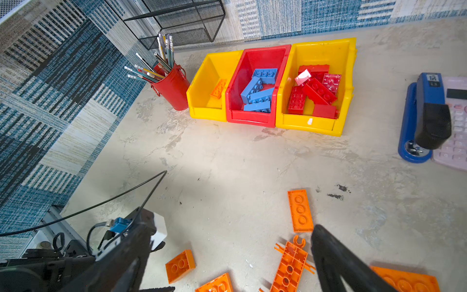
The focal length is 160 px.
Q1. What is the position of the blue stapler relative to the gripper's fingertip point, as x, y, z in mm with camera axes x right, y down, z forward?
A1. (272, -67, 134)

